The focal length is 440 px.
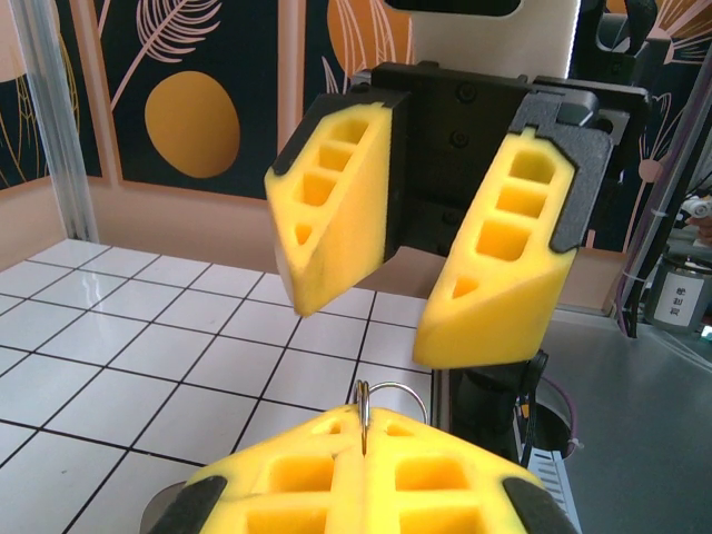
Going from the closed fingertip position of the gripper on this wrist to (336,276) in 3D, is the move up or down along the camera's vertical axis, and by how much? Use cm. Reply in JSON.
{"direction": "up", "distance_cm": 3.2}

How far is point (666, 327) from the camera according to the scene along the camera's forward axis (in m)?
0.696

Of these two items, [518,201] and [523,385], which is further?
[523,385]

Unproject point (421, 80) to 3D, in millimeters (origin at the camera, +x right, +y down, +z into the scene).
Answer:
(22, -61, 141)

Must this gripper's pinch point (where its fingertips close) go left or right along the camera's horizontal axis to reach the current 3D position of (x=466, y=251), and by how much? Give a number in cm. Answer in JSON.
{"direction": "right", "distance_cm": 2.4}

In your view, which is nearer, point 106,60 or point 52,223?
point 106,60

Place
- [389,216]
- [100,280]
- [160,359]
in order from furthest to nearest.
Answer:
[100,280] > [160,359] > [389,216]

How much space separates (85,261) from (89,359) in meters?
0.282

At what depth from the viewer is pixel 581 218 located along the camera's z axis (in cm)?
9.9

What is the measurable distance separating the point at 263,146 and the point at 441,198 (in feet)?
2.129

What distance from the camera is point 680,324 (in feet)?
2.252

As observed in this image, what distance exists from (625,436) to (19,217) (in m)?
0.976

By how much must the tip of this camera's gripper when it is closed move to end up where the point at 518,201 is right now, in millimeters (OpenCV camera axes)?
(39, -51, 13)

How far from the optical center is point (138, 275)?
2.411ft

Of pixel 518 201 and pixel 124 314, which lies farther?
pixel 124 314

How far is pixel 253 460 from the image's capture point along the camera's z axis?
69 millimetres

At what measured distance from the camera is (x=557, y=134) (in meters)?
0.114

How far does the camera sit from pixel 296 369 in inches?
22.18

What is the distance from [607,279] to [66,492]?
78.7 cm

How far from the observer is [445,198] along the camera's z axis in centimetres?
16.0

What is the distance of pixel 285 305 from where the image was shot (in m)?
0.694

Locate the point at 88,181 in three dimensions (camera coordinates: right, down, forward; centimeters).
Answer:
(-51.5, -17.0, 84.7)

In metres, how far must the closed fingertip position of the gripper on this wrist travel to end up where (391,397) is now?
0.458

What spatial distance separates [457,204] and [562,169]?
0.176ft

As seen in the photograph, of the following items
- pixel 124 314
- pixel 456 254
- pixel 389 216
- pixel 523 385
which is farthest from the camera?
pixel 124 314

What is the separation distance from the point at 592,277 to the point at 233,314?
591mm

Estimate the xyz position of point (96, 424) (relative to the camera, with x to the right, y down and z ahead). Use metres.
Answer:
(-0.271, 0.163, 0.459)
